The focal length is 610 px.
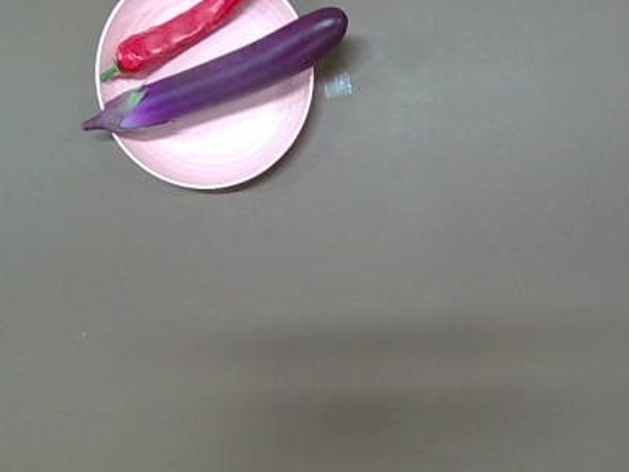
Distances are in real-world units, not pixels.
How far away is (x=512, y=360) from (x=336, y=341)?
167mm

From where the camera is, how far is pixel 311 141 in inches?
22.21

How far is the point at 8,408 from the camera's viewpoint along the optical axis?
63.1 cm

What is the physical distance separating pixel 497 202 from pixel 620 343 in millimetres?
174

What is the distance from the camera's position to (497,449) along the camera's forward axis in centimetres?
56.1

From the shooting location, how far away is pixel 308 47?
1.680 ft

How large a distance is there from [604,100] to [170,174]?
0.394 meters

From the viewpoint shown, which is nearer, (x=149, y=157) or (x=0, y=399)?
(x=149, y=157)

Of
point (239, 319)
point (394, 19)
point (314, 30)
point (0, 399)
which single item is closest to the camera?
point (314, 30)

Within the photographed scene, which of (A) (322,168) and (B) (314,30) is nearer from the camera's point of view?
(B) (314,30)

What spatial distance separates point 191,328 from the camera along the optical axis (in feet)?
1.952

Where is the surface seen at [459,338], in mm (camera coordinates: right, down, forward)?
(136, 96, 558)

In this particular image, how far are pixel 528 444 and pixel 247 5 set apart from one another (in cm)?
48.2

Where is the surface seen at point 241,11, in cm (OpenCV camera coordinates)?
(-6.5, -20.0, 55.5)

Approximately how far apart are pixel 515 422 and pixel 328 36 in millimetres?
389

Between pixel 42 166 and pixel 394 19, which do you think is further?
pixel 42 166

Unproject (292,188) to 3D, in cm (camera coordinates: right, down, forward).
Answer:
(-2.0, -4.4, 57.0)

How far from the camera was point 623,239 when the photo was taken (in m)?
0.528

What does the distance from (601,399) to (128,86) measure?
20.66 inches

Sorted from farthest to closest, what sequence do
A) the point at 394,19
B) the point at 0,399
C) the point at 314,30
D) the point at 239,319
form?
1. the point at 0,399
2. the point at 239,319
3. the point at 394,19
4. the point at 314,30

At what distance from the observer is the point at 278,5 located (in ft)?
1.783

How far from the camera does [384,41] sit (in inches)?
21.54

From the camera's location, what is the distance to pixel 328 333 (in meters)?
0.575
